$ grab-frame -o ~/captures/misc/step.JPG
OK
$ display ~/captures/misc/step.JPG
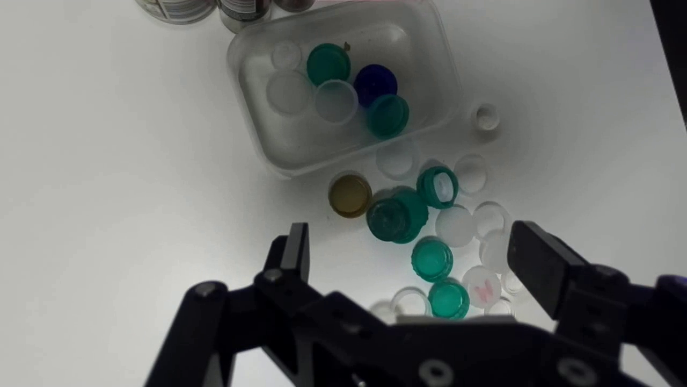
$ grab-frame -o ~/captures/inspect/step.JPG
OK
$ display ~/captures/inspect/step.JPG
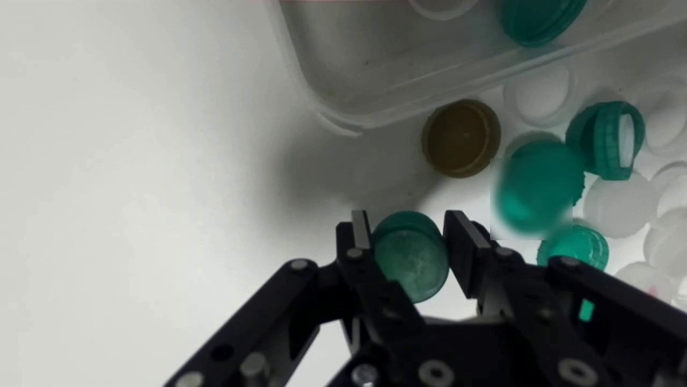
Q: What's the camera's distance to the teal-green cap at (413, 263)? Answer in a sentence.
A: Looking through the camera, the teal-green cap at (413, 263) is about 0.155 meters away.
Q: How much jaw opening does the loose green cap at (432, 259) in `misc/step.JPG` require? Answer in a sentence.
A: The true width of the loose green cap at (432, 259) in `misc/step.JPG` is 0.043 meters.
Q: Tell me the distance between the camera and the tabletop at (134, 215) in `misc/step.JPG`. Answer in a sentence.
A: The tabletop at (134, 215) in `misc/step.JPG` lies at roughly 0.307 meters from the camera.
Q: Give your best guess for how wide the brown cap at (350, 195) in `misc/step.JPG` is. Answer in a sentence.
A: The span of the brown cap at (350, 195) in `misc/step.JPG` from edge to edge is 0.042 meters.
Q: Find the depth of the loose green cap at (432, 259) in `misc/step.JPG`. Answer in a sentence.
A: The range from the camera to the loose green cap at (432, 259) in `misc/step.JPG` is 0.354 meters.
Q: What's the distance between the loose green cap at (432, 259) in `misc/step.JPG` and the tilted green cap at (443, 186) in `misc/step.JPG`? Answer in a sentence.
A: distance from the loose green cap at (432, 259) in `misc/step.JPG` to the tilted green cap at (443, 186) in `misc/step.JPG` is roughly 0.072 meters
